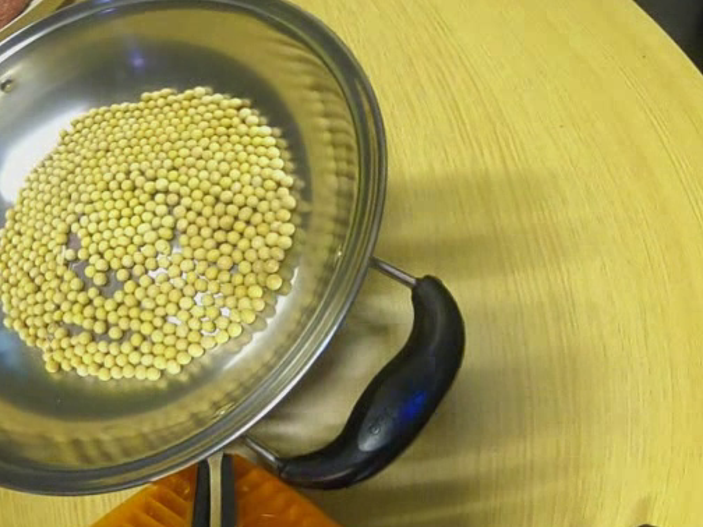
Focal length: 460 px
(1) Which sits closer to the camera, the surface at (123, 523) or the surface at (435, 94), in this frame?
[1] the surface at (123, 523)
[2] the surface at (435, 94)
Solution: 1
(2) From this vantage point, how far off is the surface at (361, 506)?
[1] 73.3cm
[2] 8.2cm
[3] 35.3cm
[4] 17.0cm
Solution: 4
(3) Distance of the surface at (571, 340) from the lens?
[1] 30.7cm
[2] 12.6cm
[3] 8.1cm
[4] 19.7cm
Solution: 4
(4) Tell me the distance between the camera and the surface at (467, 106).
[1] 24.6cm
[2] 13.2cm
[3] 45.8cm
[4] 85.5cm
Solution: 1
(5) Tell me if the surface at (434, 186) is beyond 42cm from the camera.
[1] Yes
[2] No
Solution: 2
(6) If I'm looking through this camera, how far away is the surface at (452, 73)?
[1] 108.9cm
[2] 52.8cm
[3] 224.6cm
[4] 25.6cm
Solution: 4
(7) For the log: distance between the surface at (435, 94) and the surface at (467, 106)?
Solution: 2.1cm.
(8) How long would a straight line from the surface at (123, 523) to the surface at (434, 186) be?
[1] 2.2cm
[2] 9.9cm
[3] 20.9cm
[4] 4.7cm
Solution: 3
